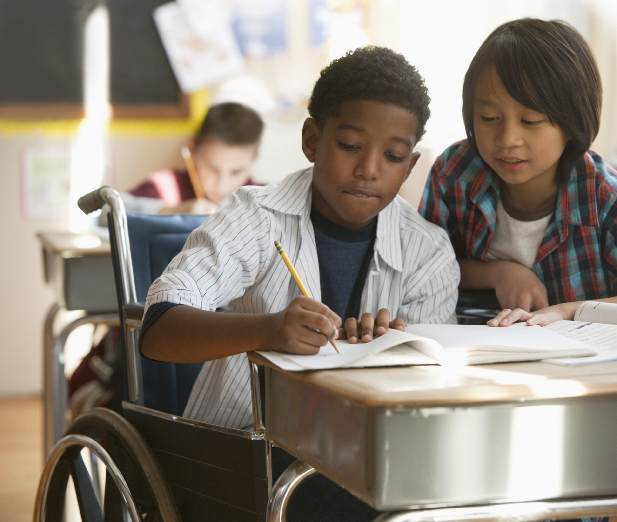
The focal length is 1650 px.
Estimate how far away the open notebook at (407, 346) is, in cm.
170.4
